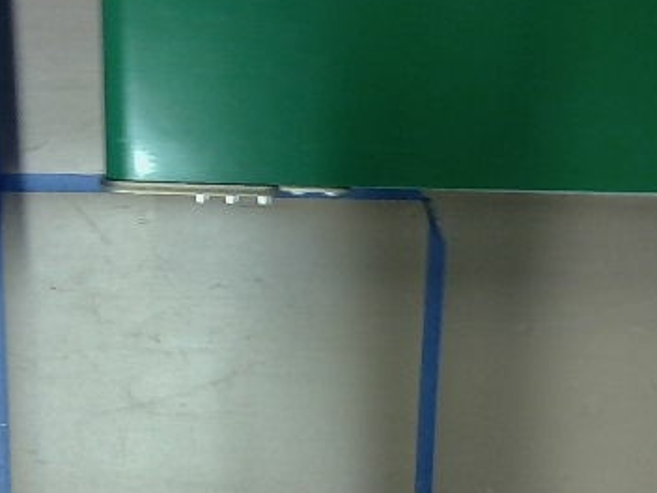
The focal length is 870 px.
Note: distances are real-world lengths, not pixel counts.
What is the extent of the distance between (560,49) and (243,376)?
23.7cm

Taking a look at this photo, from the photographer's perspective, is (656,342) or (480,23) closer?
(480,23)

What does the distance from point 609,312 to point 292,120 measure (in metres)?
0.216

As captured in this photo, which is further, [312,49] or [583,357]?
[583,357]

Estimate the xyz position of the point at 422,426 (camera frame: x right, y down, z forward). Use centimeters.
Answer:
(5.3, 10.1, 49.0)

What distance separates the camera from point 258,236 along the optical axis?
46.6 centimetres

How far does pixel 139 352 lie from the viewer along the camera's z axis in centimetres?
47.5

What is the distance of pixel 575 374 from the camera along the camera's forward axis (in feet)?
1.602

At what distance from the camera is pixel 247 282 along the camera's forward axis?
0.471m

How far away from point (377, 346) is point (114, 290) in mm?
148

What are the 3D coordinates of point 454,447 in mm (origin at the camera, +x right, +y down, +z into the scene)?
(71, 113, 493)

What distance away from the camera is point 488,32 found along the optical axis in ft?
1.263

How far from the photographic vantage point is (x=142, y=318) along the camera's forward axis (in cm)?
47.2

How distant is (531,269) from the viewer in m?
0.476

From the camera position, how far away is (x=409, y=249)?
471mm

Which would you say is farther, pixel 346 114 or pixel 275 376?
pixel 275 376

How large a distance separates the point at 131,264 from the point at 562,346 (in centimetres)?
24.1

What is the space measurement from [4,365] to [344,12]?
0.269 meters

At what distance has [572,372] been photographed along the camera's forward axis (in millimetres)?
488

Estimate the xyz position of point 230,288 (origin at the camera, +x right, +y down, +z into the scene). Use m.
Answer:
(-0.054, 0.023, 0.471)
